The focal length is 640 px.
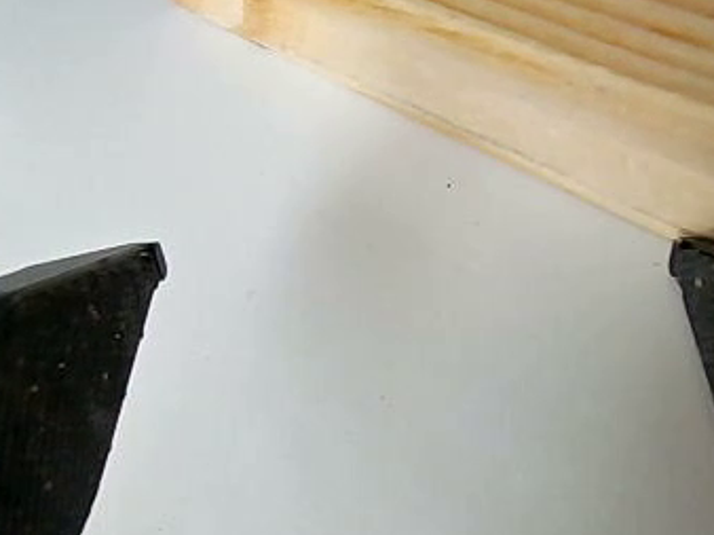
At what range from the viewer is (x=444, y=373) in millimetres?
103

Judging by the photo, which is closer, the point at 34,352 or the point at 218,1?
the point at 34,352

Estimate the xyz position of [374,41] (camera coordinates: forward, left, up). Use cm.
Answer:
(11.5, -0.3, 4.2)

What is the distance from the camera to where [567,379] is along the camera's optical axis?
0.096 m

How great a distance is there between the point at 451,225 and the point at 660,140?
4.0cm

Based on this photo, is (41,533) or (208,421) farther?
(208,421)

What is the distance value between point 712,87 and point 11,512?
0.308 feet

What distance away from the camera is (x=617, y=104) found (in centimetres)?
8.6

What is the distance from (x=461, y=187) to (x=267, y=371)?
4.8cm

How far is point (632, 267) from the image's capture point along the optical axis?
10.0cm

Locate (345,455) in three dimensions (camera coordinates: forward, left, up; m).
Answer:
(0.102, 0.002, -0.029)

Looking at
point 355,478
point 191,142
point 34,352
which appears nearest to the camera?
point 34,352

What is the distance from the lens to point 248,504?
0.104 meters

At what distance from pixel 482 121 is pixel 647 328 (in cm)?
4.4

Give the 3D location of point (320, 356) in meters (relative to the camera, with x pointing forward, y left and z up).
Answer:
(0.111, 0.006, -0.015)

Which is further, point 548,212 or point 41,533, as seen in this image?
point 548,212

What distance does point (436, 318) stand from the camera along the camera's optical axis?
0.353ft

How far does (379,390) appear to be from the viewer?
10.5cm

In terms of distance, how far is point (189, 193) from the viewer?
13.9cm

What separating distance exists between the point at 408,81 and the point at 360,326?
4.7 centimetres

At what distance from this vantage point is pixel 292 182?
13.2cm

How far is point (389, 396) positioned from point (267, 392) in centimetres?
2.2

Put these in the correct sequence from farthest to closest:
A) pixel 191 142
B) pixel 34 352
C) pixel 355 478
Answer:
pixel 191 142 > pixel 355 478 > pixel 34 352
